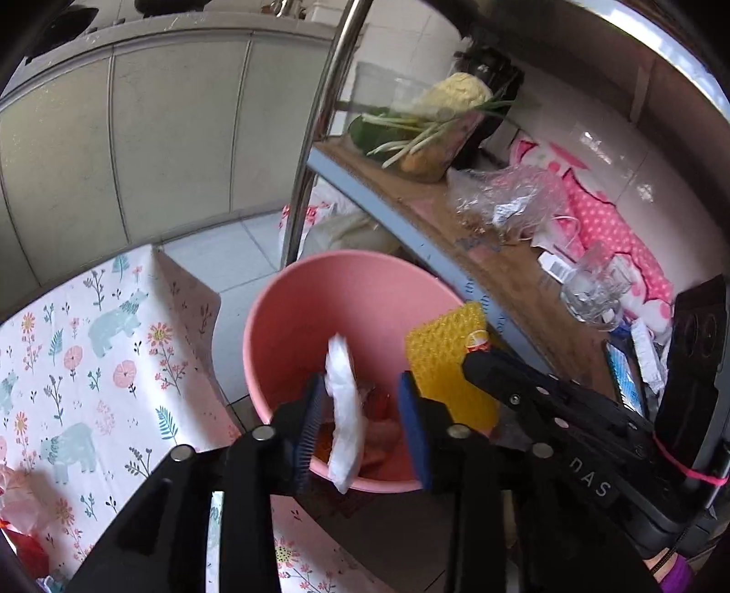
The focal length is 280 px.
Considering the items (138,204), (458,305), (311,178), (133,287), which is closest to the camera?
(133,287)

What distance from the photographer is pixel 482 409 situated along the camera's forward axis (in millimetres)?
144

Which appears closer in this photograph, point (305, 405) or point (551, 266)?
point (305, 405)

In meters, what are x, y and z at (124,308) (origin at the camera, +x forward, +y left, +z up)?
(0.165, 0.192, 0.002)

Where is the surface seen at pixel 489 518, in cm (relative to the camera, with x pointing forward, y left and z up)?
(4.4, -2.7, -4.5)

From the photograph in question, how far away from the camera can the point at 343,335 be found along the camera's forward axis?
361mm

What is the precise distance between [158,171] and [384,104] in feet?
2.301

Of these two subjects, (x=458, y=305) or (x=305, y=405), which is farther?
(x=458, y=305)

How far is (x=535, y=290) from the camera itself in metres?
0.294

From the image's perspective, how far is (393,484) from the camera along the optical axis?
0.150 m

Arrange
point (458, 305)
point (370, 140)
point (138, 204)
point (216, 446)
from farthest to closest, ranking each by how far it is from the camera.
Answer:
1. point (138, 204)
2. point (370, 140)
3. point (458, 305)
4. point (216, 446)

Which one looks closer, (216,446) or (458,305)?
(216,446)

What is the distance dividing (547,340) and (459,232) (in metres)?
0.166

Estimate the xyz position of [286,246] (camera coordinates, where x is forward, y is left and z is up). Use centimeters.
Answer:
(59.3, 17.0, 14.2)

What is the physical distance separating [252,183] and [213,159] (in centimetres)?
19.1

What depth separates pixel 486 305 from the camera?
304 millimetres

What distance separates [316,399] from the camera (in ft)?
0.341

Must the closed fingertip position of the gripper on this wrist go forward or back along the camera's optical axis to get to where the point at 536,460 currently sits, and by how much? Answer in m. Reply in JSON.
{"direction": "back", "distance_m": 0.070}

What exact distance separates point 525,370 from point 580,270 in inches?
9.52

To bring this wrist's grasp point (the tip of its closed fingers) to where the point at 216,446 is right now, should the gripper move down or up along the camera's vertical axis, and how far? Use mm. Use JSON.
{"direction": "down", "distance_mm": 47}

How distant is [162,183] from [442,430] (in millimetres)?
943

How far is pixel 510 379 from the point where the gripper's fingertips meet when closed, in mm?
72

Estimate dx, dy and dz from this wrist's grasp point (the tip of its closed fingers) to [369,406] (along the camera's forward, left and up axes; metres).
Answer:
(0.264, -0.008, -0.105)

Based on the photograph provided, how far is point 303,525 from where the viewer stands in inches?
5.43

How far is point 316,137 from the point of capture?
1.338ft

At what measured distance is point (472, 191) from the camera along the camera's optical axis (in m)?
0.295

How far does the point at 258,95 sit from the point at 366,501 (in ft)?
3.320
